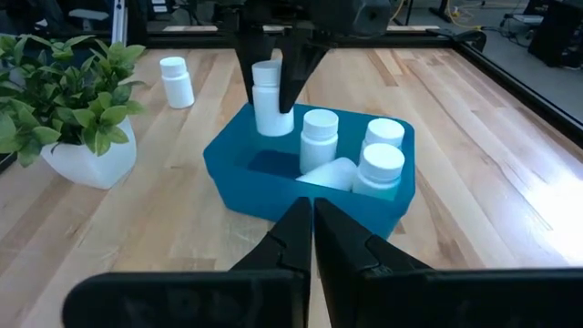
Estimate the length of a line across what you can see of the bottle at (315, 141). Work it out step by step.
Real span ~ 3.5 cm
Endpoints: (300, 141), (337, 142)
Apparent span = sqrt((337 - 300)**2 + (142 - 141)**2) = 37 px
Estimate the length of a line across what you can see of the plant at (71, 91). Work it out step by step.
Real span ~ 9.3 cm
Endpoints: (71, 38), (71, 143)
Apparent span = 143 - 38 = 105 px
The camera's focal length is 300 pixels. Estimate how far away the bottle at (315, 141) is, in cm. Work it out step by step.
Depth = focal length * real span / apparent span = 300 * 3.5 / 37 = 28.4 cm
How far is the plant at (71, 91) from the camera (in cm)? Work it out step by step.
Depth = focal length * real span / apparent span = 300 * 9.3 / 105 = 26.6 cm
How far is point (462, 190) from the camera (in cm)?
32.6
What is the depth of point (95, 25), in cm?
199.0
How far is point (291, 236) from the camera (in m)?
0.07
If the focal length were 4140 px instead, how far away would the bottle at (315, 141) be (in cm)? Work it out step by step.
Depth = focal length * real span / apparent span = 4140 * 3.5 / 37 = 391.6 cm
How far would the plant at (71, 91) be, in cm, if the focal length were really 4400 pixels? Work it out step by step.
Depth = focal length * real span / apparent span = 4400 * 9.3 / 105 = 389.7 cm
